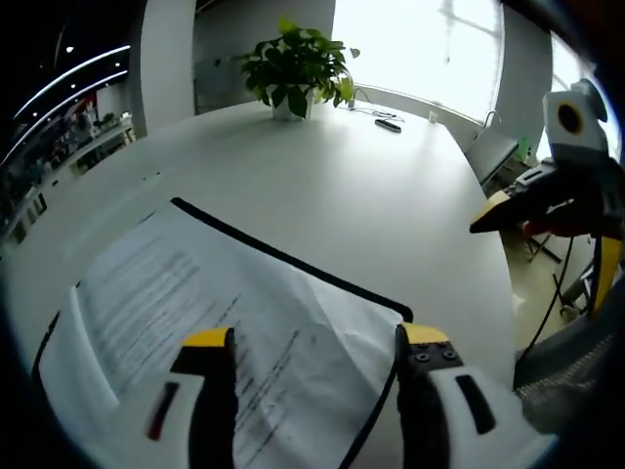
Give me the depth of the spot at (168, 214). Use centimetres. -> Close to 20.9 cm.
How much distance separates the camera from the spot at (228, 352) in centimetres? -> Approximately 7.9 cm.
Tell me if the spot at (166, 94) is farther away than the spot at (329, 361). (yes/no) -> Yes
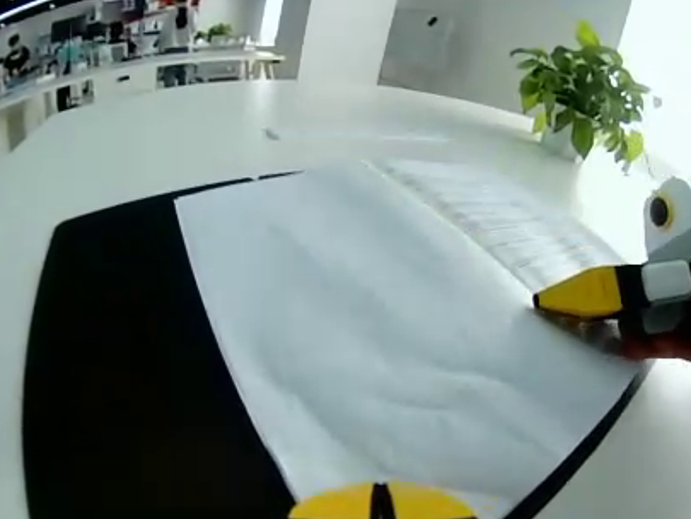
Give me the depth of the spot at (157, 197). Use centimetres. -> Close to 27.5 cm.
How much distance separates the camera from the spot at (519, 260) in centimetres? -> Approximately 24.5 cm.
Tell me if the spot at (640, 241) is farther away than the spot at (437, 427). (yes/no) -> Yes
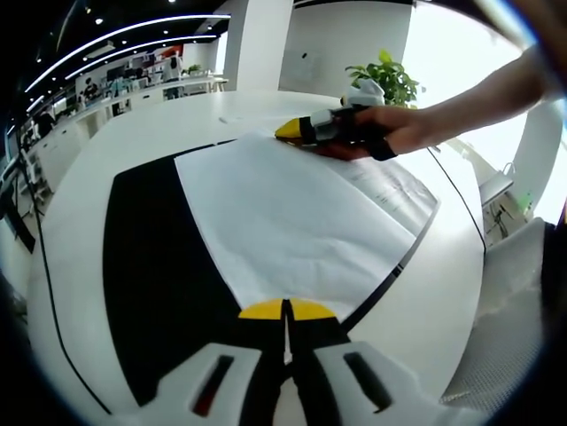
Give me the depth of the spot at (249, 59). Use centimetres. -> Close to 194.6 cm.
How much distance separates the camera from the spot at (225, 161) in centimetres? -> Approximately 24.6 cm.
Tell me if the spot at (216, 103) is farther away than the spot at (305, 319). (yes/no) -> Yes
